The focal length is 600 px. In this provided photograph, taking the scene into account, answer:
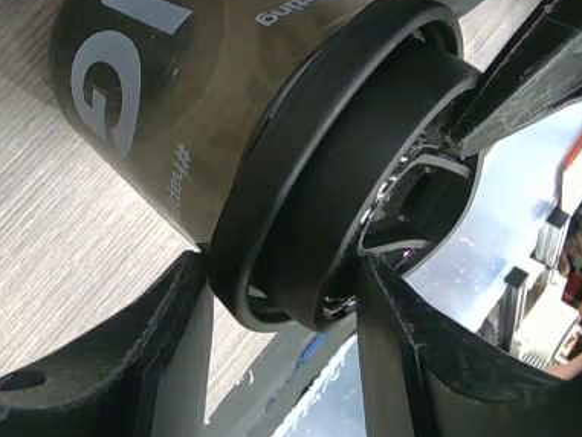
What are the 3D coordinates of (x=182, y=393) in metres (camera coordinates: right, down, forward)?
(-0.018, 0.029, 0.102)

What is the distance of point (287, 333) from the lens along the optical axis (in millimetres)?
398

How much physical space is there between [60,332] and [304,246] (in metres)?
0.151

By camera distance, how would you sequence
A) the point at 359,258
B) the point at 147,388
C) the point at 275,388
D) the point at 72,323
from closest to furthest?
the point at 147,388 < the point at 359,258 < the point at 72,323 < the point at 275,388

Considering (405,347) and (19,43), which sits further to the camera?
(19,43)

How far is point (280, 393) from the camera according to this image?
1.420 ft

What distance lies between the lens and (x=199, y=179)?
0.129 m

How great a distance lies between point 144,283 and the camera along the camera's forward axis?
0.847ft

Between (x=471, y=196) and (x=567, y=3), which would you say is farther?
(x=471, y=196)

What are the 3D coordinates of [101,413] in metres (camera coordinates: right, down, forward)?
(-0.019, 0.019, 0.059)

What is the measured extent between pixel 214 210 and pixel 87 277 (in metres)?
0.122

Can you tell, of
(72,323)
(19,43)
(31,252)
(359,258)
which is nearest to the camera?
(359,258)

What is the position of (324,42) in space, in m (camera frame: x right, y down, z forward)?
(0.007, -0.035, 0.117)

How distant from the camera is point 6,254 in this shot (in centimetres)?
19.7

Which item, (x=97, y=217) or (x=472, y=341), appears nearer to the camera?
(x=472, y=341)

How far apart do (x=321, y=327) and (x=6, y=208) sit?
112 millimetres

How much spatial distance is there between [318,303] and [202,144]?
0.041 metres

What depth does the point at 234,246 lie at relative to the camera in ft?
0.395

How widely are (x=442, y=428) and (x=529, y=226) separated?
816 millimetres

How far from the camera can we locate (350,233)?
11.8 cm

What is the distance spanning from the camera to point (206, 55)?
129 millimetres

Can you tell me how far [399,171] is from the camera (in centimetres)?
12.7

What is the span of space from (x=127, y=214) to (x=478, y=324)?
2.508 ft
